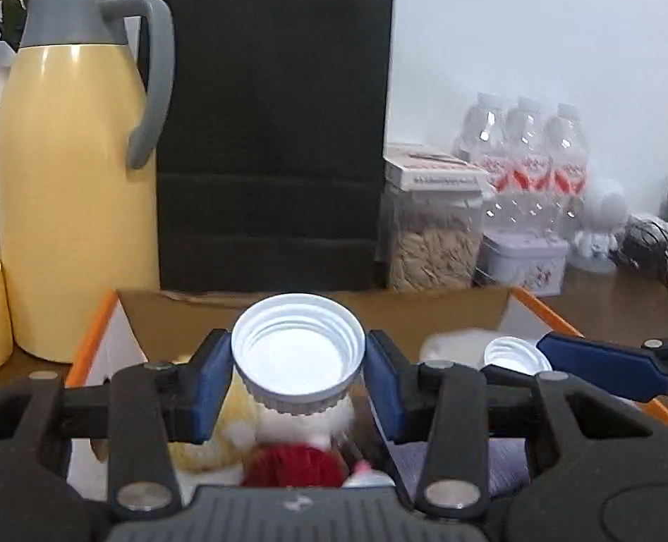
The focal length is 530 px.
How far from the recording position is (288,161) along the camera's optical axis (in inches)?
20.27

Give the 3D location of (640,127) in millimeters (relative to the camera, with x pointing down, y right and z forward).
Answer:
(-210, 485, 706)

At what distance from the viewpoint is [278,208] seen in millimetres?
528

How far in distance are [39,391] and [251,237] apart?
1.480 feet

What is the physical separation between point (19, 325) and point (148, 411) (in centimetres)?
36.9

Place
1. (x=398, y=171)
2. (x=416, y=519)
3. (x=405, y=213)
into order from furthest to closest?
(x=405, y=213) → (x=398, y=171) → (x=416, y=519)

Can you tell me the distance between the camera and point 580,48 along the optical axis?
642 mm

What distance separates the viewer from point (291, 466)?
0.880 feet

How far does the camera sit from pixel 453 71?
62.4 cm

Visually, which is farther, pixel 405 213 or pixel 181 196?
pixel 405 213

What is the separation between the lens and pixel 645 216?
0.724 meters

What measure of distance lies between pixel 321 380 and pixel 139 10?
29.9cm

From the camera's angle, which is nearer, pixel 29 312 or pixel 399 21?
pixel 29 312

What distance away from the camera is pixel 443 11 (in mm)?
593

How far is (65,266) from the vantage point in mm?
360

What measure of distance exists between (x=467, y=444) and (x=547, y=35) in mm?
704

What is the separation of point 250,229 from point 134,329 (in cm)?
18.8

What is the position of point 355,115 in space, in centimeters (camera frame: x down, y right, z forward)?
(-15.3, 2.3, 50.4)

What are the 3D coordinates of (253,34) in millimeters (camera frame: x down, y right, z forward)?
(-228, -77, 471)

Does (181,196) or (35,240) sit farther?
(181,196)

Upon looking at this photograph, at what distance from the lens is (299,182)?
0.523 metres

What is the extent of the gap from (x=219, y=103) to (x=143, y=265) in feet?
0.605

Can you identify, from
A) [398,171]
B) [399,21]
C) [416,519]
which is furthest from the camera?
[399,21]
